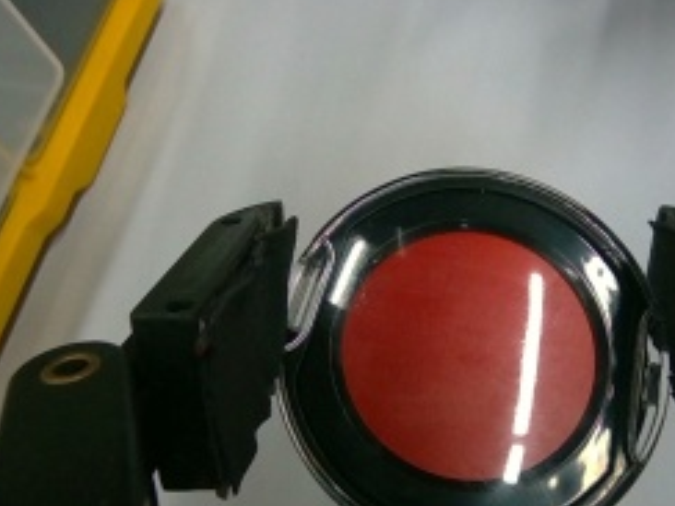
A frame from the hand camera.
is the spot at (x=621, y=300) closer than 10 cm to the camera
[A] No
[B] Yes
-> B
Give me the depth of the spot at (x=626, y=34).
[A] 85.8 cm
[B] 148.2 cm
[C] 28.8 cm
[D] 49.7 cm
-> C
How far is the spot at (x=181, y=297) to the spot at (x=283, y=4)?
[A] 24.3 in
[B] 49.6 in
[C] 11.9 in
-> C
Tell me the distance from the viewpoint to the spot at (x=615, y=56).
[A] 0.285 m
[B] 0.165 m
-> A
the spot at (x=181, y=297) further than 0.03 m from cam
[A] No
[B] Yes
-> B
